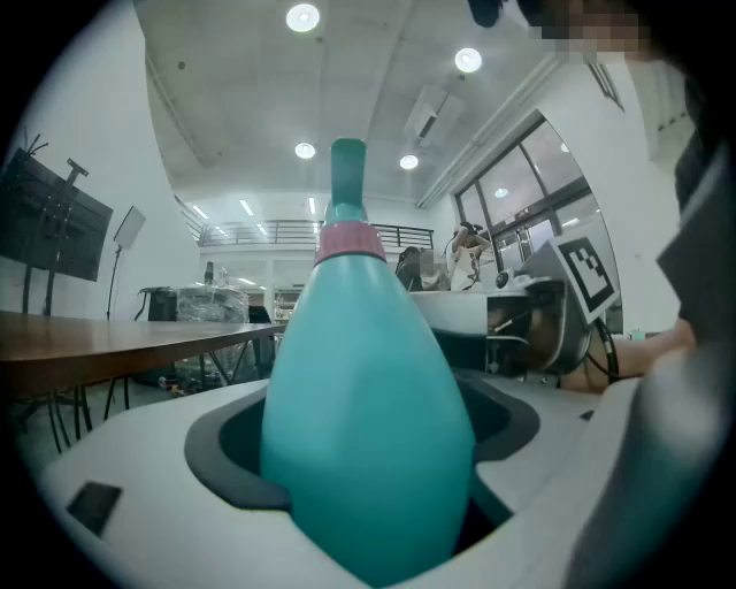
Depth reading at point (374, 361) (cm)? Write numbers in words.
five centimetres
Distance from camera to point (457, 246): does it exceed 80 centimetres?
yes
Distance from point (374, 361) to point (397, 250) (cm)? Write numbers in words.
four hundred ninety-seven centimetres
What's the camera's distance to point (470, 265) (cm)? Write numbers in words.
one hundred forty centimetres
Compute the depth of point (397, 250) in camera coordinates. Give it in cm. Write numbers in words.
four hundred eighty-one centimetres
